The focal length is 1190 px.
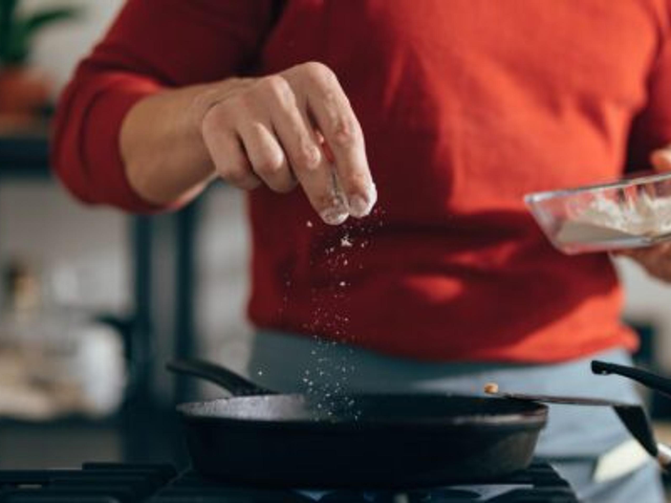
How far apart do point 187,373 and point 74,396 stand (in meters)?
1.86

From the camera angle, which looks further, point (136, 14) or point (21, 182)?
point (21, 182)

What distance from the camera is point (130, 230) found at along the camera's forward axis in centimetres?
271

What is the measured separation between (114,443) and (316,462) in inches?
98.2

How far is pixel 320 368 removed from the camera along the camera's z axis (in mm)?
948

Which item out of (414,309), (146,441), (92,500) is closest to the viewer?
(92,500)

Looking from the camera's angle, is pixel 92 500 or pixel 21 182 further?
pixel 21 182

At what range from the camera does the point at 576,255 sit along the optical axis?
3.34ft

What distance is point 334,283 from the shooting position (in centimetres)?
93

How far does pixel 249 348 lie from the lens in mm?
1129

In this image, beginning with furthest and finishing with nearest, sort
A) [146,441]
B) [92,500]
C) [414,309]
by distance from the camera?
[146,441] > [414,309] > [92,500]

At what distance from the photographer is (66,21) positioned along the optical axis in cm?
293

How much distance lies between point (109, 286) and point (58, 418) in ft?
1.61

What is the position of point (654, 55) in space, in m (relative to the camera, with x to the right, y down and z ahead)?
(0.30, -0.18, 1.10)

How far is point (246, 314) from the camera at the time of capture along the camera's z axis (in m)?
1.13

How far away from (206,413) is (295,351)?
307 millimetres

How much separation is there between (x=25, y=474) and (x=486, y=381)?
40 cm

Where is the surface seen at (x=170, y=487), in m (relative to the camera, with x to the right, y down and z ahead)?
(-0.09, 0.12, 0.63)

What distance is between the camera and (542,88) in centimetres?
100

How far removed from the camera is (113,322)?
2.65 meters

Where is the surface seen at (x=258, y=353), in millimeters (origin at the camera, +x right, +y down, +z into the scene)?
(-67, 88, 1029)

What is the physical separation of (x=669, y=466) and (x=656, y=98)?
0.53 m

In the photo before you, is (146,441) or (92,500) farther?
(146,441)
